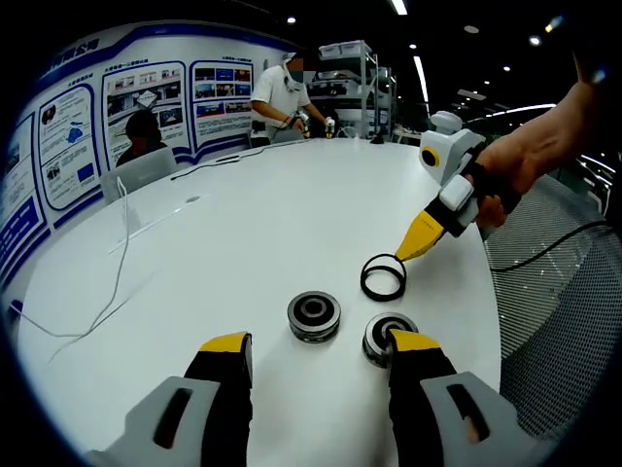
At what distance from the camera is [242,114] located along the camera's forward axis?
215.3 centimetres

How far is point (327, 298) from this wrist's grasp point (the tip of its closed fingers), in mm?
47

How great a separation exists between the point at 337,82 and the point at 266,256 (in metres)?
2.580

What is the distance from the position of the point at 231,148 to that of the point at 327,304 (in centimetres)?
261.9

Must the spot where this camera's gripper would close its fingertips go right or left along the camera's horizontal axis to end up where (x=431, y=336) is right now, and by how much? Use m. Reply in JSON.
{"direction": "right", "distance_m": 0.095}

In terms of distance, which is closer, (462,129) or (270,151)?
(462,129)

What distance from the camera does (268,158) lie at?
2.713 feet

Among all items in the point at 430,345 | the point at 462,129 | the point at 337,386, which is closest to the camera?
the point at 430,345

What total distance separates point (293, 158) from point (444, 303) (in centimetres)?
77.4

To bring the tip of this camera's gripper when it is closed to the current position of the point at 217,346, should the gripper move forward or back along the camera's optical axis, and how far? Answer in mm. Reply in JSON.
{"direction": "back", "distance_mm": 27}

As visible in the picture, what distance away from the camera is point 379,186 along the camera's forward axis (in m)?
0.461

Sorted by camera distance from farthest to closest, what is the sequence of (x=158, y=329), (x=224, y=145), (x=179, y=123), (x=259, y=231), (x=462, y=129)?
(x=224, y=145) > (x=179, y=123) > (x=259, y=231) > (x=462, y=129) > (x=158, y=329)

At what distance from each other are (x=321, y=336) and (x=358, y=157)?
2.586 feet

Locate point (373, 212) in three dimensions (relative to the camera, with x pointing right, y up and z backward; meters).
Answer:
(0.098, 0.044, -0.336)

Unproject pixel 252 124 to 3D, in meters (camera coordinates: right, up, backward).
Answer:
(-0.504, 0.911, -1.400)

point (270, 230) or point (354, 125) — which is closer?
point (270, 230)

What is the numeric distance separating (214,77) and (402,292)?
2.642 m

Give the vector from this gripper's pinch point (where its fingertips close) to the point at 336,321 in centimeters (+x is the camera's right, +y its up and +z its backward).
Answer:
(1.2, -0.3, -2.8)

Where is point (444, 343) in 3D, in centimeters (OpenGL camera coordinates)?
(10.8, -8.8, -13.0)

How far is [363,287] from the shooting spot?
0.189m

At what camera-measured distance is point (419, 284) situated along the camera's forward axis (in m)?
0.192

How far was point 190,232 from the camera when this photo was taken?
0.300m

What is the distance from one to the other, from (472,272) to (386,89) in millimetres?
3763

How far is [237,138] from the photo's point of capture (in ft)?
7.410

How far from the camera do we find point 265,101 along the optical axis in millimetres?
1143

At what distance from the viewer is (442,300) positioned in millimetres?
170

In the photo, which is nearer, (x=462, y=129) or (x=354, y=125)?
(x=462, y=129)
